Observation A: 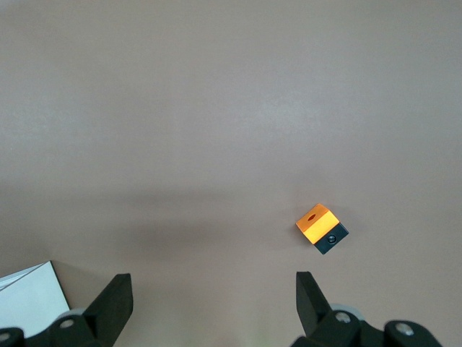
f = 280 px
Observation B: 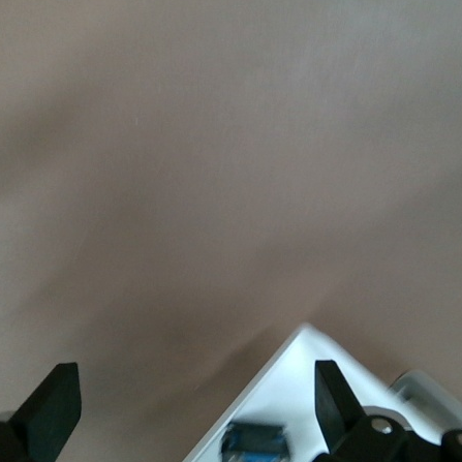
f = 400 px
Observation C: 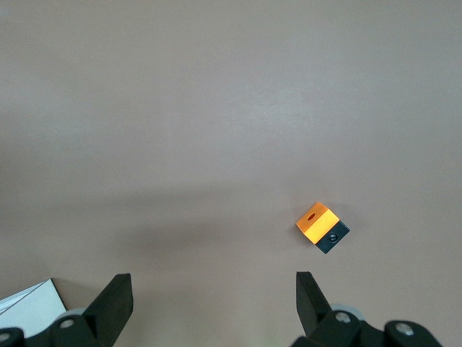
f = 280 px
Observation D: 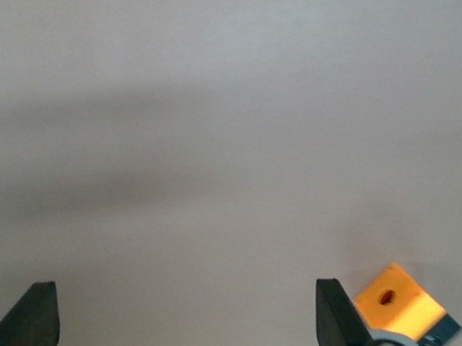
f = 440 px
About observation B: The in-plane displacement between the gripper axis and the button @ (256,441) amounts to 1.1 inches to the right and 2.6 inches down.
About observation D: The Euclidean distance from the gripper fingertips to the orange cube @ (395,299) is 16.1 inches.
